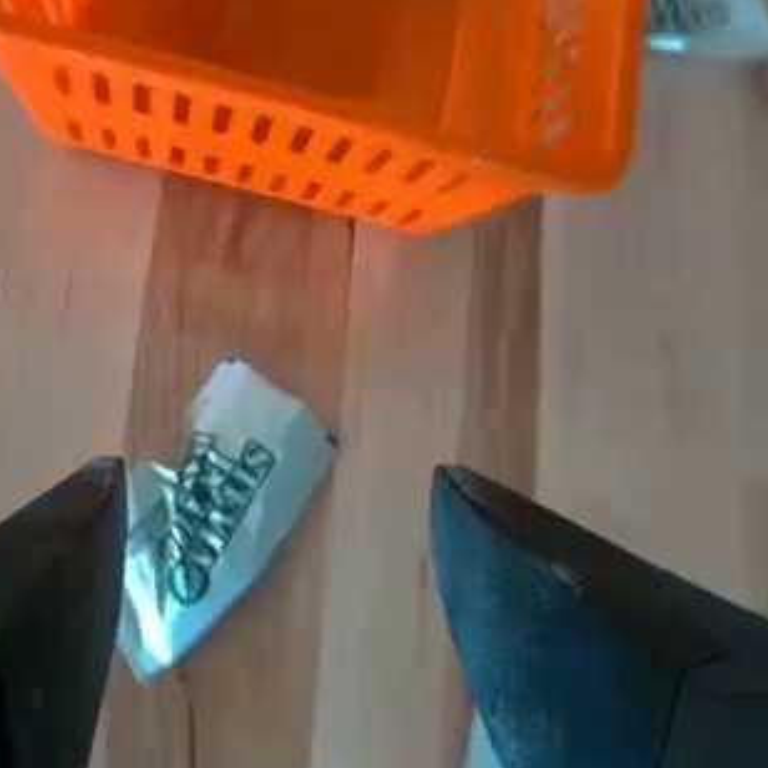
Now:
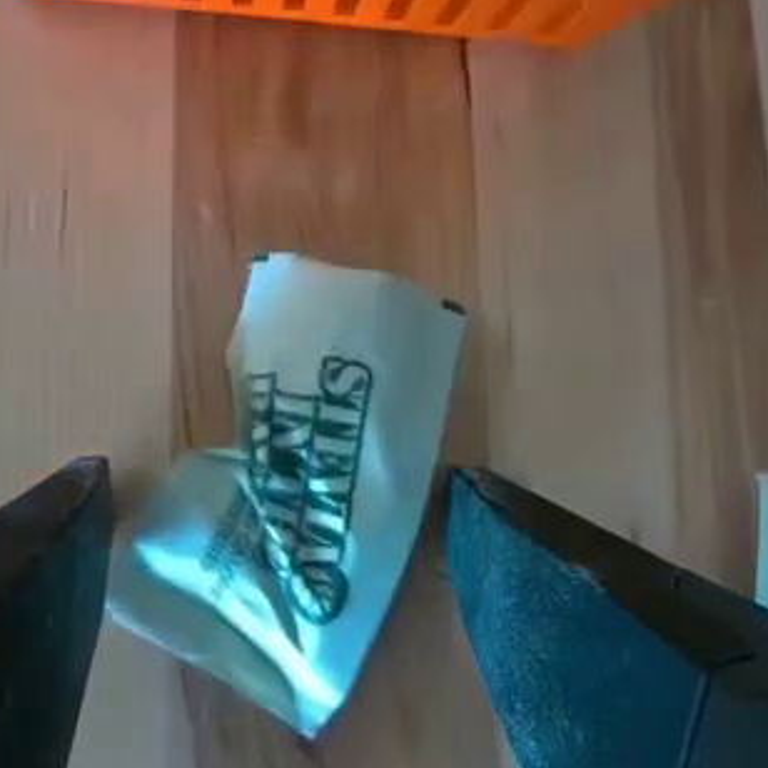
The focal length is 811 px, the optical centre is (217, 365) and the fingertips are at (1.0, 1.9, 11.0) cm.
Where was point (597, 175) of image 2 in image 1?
[428, 325]
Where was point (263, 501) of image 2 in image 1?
[177, 512]
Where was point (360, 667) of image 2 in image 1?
[192, 642]
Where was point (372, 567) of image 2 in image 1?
[228, 580]
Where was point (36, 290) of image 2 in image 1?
[42, 343]
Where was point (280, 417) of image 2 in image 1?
[208, 464]
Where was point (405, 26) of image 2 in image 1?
[314, 204]
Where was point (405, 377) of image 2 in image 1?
[291, 469]
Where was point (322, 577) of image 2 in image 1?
[195, 574]
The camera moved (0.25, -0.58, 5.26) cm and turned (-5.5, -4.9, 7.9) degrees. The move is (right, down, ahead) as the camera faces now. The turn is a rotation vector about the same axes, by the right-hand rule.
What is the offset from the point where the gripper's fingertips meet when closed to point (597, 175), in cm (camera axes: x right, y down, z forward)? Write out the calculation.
Same point in image 1: (428, 325)
Lens distortion: small
Corrected for the turn = (428, 325) rotated by (5.5, 4.9, -7.9) degrees = (493, 210)
Parallax in x = 493 − 597 = -104 px
Pixels from centre = 493 − 217 = 276 px
Depth = (focal length × move right − pixels from centre × move ahead) / parallax = (811 × 0.25 − 276 × 5.26) / (-104) = (202.75 − 1451.76) / (-104) = -1249.01 / (-104) = 12.0 cm
Right of the camera = (x − centre x) × depth / focal length = (597 − 217) × 12.0 / 811 = 5.6 cm
Down from the camera = (y − centre y) × depth / focal length = (175 − 365) × 12.0 / 811 = -2.8 cm
Offset = (right, down, depth) − fingertips = (5.6, -2.8, 12.0) − (1.0, 1.9, 11.0) = (4.6, -4.7, 1.0) cm
Between the fingers? no
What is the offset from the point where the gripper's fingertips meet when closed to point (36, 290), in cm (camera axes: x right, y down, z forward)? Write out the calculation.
Same point in image 1: (42, 343)
Lens distortion: small
Corrected for the turn = (42, 343) rotated by (5.5, 4.9, -7.9) degrees = (106, 285)
Parallax in x = 106 − 36 = 70 px
Pixels from centre = 106 − 217 = -111 px
Depth = (focal length × move right − pixels from centre × move ahead) / parallax = (811 × 0.25 − (-111) × 5.26) / 70 = (202.75 − (-583.86)) / 70 = 786.61 / 70 = 11.2 cm
Right of the camera = (x − centre x) × depth / focal length = (36 − 217) × 11.2 / 811 = -2.5 cm
Down from the camera = (y − centre y) × depth / focal length = (290 − 365) × 11.2 / 811 = -1.0 cm
Offset = (right, down, depth) − fingertips = (-2.5, -1.0, 11.2) − (1.0, 1.9, 11.0) = (-3.5, -2.9, 0.2) cm
Between the fingers? no
